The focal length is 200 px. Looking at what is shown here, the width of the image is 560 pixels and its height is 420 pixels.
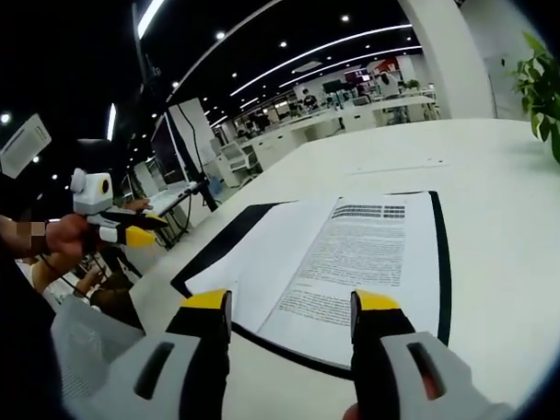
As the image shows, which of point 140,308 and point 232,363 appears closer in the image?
point 232,363

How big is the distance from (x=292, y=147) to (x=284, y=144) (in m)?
0.14

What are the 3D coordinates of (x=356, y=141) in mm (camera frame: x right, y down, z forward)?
(335, -302, 771)

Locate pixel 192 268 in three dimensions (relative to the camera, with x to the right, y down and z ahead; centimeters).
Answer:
(-19.7, 13.1, 39.4)

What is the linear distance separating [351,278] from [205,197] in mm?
671

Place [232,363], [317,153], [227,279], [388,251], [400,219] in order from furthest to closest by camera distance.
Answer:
[317,153] > [227,279] > [400,219] > [388,251] > [232,363]

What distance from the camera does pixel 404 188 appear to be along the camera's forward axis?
33.2 centimetres

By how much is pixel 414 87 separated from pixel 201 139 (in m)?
5.66

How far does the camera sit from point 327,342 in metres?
0.15

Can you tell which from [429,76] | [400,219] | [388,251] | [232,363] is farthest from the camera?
[429,76]

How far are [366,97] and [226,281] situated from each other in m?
4.18

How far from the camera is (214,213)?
666 millimetres

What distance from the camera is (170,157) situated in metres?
0.57

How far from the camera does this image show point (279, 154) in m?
2.76

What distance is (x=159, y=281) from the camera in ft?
1.31

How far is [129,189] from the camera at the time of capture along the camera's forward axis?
116.8 centimetres

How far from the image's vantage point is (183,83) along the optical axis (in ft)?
10.42

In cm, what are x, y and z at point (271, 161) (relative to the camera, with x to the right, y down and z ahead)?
(-13.6, -73.7, 290.7)

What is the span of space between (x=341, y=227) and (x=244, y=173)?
3372mm

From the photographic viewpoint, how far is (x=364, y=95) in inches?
137.44

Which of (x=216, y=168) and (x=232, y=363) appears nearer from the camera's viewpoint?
(x=232, y=363)

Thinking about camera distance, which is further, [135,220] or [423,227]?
[135,220]

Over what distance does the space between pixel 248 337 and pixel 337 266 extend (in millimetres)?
145
